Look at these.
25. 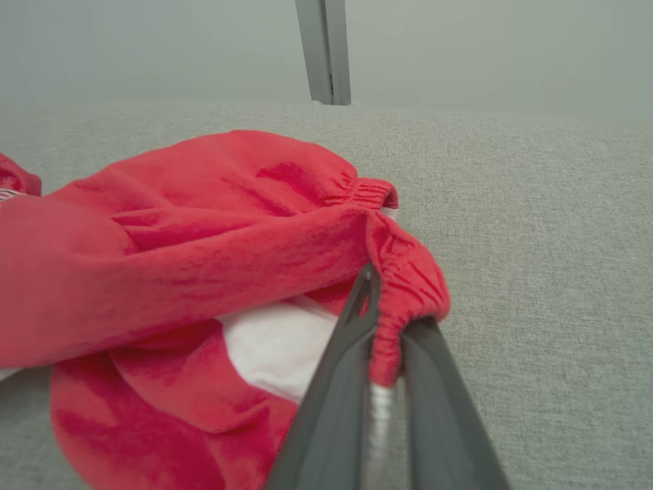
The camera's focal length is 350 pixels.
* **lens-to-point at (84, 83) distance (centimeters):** 74.2
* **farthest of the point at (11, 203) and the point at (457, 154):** point at (457, 154)
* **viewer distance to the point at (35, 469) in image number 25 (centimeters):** 14.6
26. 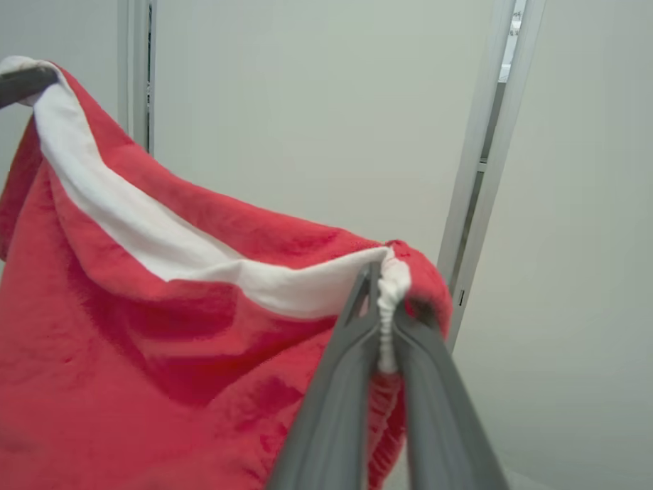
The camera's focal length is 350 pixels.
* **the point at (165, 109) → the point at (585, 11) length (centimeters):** 109.1
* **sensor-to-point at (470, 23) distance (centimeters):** 61.1
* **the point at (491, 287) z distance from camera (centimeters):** 66.9
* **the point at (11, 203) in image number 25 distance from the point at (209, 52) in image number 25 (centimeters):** 57.1
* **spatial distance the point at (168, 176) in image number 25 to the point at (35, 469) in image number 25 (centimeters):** 13.7
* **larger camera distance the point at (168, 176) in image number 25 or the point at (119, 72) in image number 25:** point at (119, 72) in image number 25
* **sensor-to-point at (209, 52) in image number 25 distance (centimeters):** 63.8
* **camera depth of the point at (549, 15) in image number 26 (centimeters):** 53.9
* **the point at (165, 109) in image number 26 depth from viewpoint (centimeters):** 111.7
